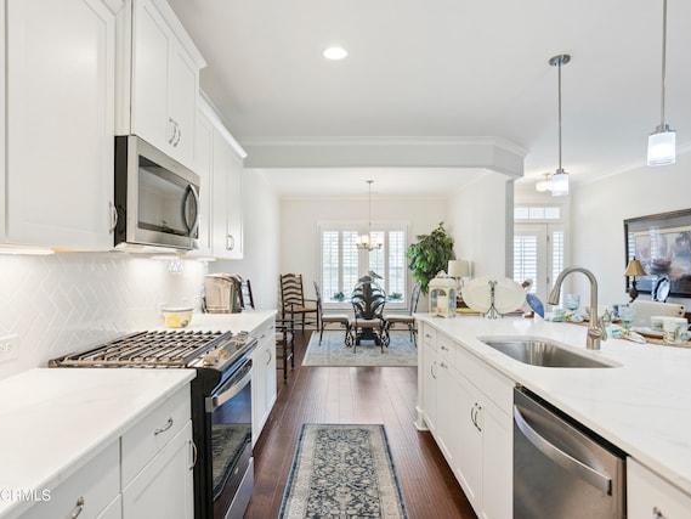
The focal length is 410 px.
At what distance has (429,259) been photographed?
23.8 feet

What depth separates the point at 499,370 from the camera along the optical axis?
1653 mm

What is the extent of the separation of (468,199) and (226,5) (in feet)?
17.9

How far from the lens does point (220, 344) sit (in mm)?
1993

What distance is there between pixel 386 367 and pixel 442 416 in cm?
247

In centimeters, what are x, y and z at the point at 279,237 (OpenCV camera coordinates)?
(-132, -44, 806)

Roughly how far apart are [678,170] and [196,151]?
5632mm

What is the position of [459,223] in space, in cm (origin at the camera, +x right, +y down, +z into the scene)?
(203, -65, 732)

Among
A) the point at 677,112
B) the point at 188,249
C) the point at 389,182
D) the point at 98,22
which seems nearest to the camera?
the point at 98,22

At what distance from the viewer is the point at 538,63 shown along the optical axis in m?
2.74

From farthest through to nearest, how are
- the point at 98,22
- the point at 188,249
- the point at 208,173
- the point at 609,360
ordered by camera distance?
the point at 208,173, the point at 188,249, the point at 609,360, the point at 98,22

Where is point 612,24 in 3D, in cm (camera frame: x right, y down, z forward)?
(148, -130, 231)

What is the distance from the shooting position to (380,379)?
14.9 ft

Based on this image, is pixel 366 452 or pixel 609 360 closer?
pixel 609 360

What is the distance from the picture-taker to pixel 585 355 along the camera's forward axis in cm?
185

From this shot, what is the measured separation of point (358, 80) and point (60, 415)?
269 cm

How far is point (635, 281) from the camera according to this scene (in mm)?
5656

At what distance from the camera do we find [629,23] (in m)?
2.30

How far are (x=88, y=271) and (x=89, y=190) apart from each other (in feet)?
2.19

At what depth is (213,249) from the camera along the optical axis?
2733mm

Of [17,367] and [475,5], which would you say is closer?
[17,367]

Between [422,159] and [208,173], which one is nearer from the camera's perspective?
[208,173]

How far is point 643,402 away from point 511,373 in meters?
0.41
